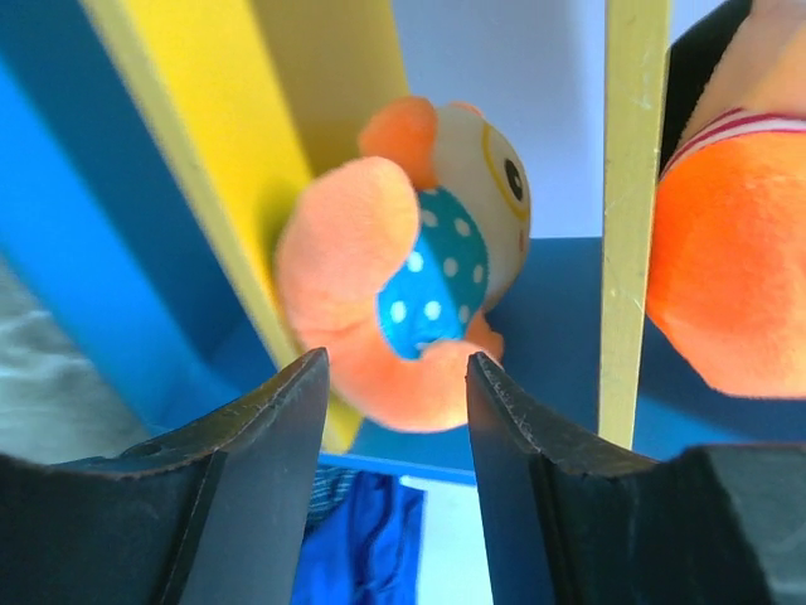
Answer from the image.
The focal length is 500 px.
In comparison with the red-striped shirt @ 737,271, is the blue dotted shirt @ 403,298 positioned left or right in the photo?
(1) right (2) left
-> 2
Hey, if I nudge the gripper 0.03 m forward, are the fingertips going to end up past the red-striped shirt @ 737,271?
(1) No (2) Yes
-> 2
